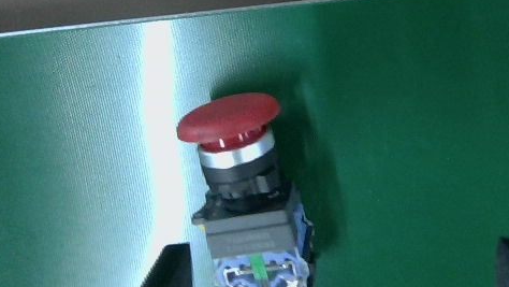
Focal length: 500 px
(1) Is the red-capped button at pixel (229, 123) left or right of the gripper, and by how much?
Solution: For the red-capped button at pixel (229, 123): 3.8 centimeters to the left.
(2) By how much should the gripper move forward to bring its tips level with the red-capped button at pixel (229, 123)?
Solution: 1.7 centimeters or so.
